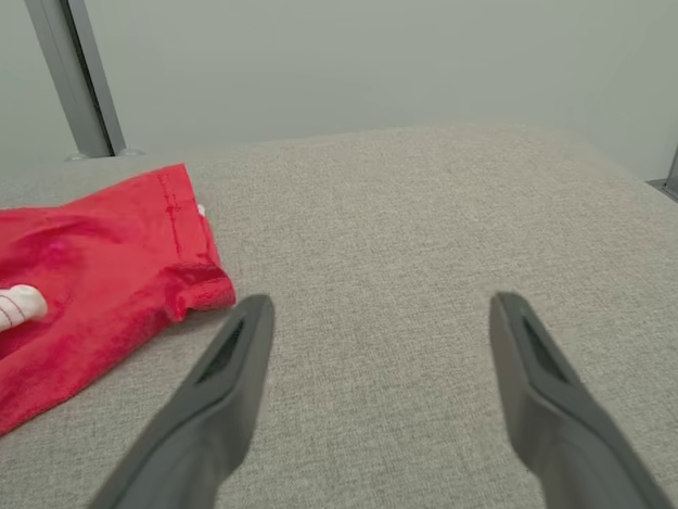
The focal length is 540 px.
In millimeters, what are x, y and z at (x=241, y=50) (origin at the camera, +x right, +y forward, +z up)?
(-135, 756, 282)

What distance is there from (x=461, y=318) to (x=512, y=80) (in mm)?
696

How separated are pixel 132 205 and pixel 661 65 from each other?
35.85 inches

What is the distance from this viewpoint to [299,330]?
25.6cm

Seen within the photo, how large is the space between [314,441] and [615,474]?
0.507 feet

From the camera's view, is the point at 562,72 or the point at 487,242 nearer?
the point at 487,242

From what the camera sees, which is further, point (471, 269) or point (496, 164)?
point (496, 164)

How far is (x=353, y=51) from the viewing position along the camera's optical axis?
781 millimetres

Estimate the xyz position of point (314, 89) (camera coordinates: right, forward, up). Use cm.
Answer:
(-3.7, 80.3, 24.3)

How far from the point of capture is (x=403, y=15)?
766 millimetres

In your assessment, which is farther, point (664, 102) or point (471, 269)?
point (664, 102)

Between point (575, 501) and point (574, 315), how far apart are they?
214 millimetres

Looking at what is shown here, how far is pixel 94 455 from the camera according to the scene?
205 mm

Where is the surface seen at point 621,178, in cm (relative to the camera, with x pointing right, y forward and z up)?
(22.2, 41.3, 6.0)

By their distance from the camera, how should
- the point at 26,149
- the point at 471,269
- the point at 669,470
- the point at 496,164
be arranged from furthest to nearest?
the point at 26,149
the point at 496,164
the point at 471,269
the point at 669,470

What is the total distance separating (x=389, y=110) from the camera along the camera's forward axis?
33.07 inches

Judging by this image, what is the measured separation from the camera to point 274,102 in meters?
0.805

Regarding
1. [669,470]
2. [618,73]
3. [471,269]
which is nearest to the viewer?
[669,470]

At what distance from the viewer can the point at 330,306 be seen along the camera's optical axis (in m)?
0.270

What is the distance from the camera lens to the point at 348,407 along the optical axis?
21.9 centimetres

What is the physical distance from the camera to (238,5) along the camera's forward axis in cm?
72.4

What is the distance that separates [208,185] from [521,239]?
220 mm

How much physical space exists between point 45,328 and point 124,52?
595 mm
